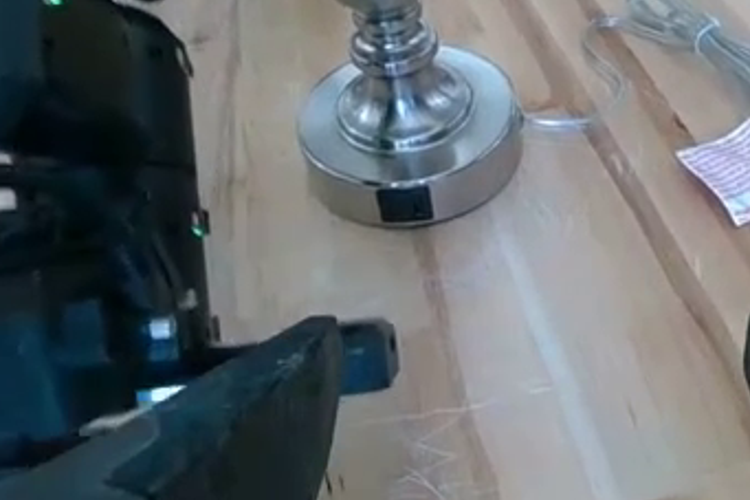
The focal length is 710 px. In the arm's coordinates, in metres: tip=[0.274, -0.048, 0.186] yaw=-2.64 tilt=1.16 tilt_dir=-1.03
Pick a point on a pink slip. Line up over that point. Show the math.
Pink slip: pixel (746, 170)
Spot straight below the gripper: below the picture
Offset right in the picture: about 0.120 m
Offset up in the picture: about 0.235 m
Picture right, in the arm's axes = (cos(yaw), sin(yaw)) = (cos(-2.64), sin(-2.64)) = (-0.877, -0.481)
Picture up, in the arm's axes = (-sin(yaw), cos(yaw)) = (0.481, -0.877)
Move = offset right * picture right + offset up * picture up = 0.120 * (-0.877, -0.481) + 0.235 * (0.481, -0.877) = (0.008, -0.264) m
New position = tip + move = (0.274, -0.048) + (0.008, -0.264) = (0.282, -0.312) m
Length of the move = sqrt(0.008^2 + (-0.264)^2) = 0.264 m
Lined up already (within 0.02 m)? 0.264 >= 0.02, so no
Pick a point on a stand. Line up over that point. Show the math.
Stand: pixel (403, 124)
Spot straight below the gripper: below the picture
Offset right in the picture: about -0.063 m
Offset up in the picture: about 0.245 m
Picture right, in the arm's axes = (cos(yaw), sin(yaw)) = (cos(-2.64), sin(-2.64)) = (-0.877, -0.481)
Picture up, in the arm's axes = (-sin(yaw), cos(yaw)) = (0.481, -0.877)
Move = offset right * picture right + offset up * picture up = -0.063 * (-0.877, -0.481) + 0.245 * (0.481, -0.877) = (0.173, -0.185) m
New position = tip + move = (0.274, -0.048) + (0.173, -0.185) = (0.447, -0.233) m
Length of the move = sqrt(0.173^2 + (-0.185)^2) = 0.253 m
Lined up already (within 0.02 m)? 0.253 >= 0.02, so no
